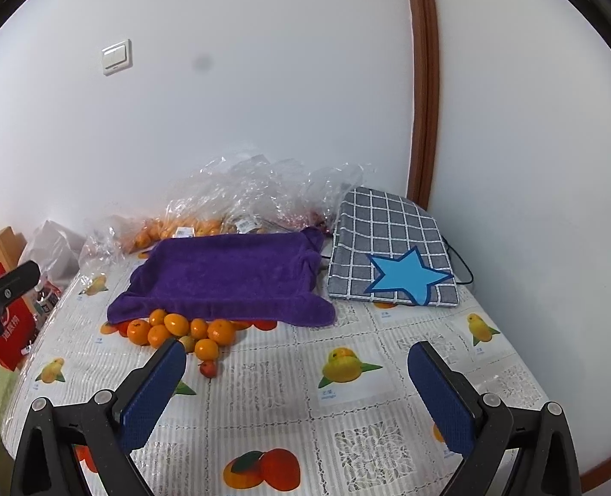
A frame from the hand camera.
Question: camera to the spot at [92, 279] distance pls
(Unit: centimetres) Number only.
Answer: 45.7

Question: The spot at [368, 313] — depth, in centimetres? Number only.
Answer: 40.5

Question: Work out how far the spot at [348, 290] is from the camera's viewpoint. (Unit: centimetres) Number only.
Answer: 42.5

